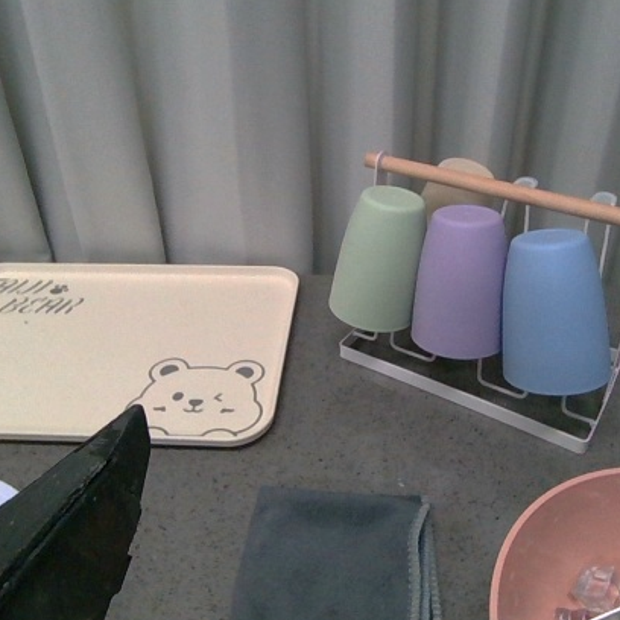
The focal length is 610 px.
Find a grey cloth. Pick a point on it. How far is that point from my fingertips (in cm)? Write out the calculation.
Where the fingertips would meet: pixel (382, 421), depth ≈ 10.0 cm
Grey cloth: pixel (335, 566), depth ≈ 37.7 cm
Ahead = object depth - fingertip depth = 37.7 - 10.0 = 27.7 cm
Right of the fingertips ≈ -0.8 cm
Down from the fingertips ≈ 15.3 cm
Distance = √(ahead² + right² + down²) = √(27.7² + (-0.8)² + 15.3²) = 31.7 cm
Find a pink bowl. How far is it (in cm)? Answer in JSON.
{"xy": [591, 550], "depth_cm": 33.4}
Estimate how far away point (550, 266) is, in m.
0.415
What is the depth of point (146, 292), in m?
0.677
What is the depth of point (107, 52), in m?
0.586
